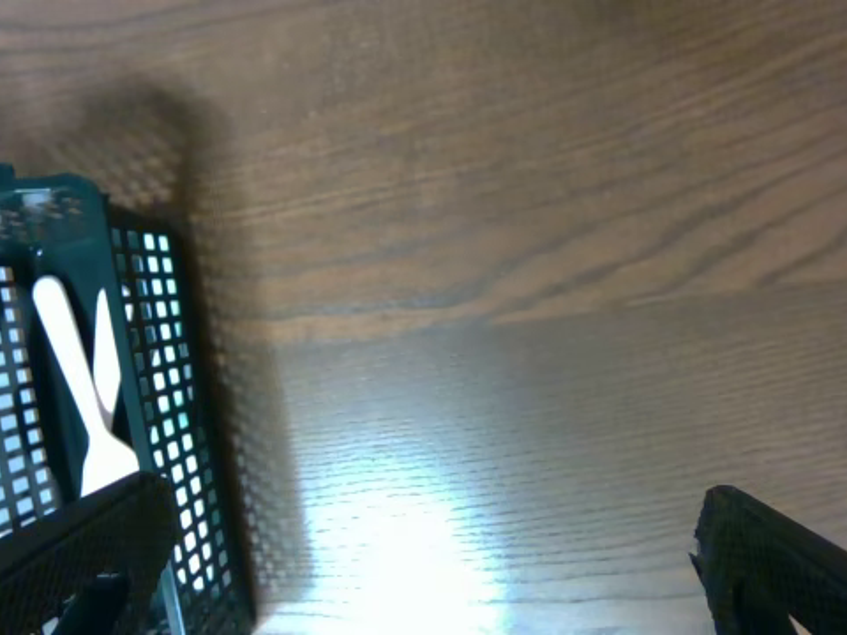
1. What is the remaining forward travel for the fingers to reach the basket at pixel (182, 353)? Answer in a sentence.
Only counting the approach direction, the basket at pixel (182, 353) is forward of the fingertip plane by 21.0 cm.
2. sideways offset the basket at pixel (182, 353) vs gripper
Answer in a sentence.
To line the gripper up with the basket at pixel (182, 353), it needs to move 14.1 cm left.
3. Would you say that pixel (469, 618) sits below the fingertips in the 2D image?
Yes.
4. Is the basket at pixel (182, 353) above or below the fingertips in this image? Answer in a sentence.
In the image, the basket at pixel (182, 353) is above the fingertips.
